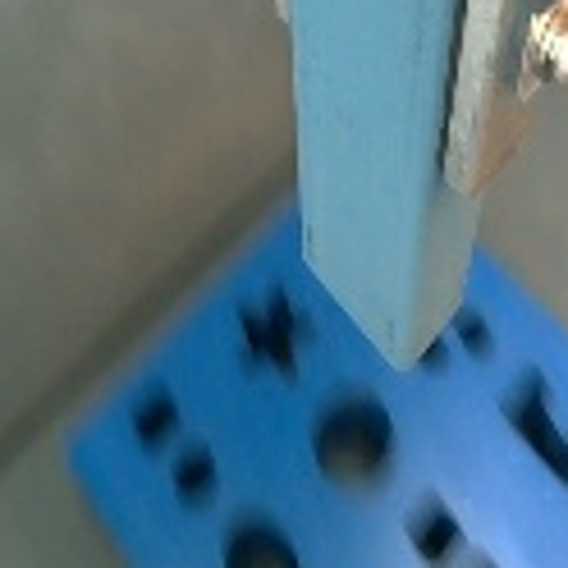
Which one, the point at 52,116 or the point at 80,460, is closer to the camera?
the point at 80,460

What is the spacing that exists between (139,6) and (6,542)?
24.5cm

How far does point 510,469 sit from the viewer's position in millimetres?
362

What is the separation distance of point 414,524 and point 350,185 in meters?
0.225

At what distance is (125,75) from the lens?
17.58 inches

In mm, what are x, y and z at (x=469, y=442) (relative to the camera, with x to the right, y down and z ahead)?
(96, 61, 370)

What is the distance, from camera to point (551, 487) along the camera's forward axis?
1.172 ft

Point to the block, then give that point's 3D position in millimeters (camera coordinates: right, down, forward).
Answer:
(373,103), at (18, -27, 140)

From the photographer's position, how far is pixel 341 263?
190 millimetres

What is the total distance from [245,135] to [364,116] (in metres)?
0.356

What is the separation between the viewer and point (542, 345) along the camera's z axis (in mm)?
389

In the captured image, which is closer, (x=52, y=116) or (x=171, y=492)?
(x=171, y=492)

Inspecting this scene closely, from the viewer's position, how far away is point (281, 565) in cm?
39.5

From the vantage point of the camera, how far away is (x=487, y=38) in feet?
0.365

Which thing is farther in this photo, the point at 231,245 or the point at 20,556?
the point at 231,245

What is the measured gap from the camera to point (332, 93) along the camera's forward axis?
0.152m

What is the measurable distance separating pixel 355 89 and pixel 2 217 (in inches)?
13.02

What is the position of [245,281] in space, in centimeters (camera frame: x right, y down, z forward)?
(-2.1, -0.2, 41.8)
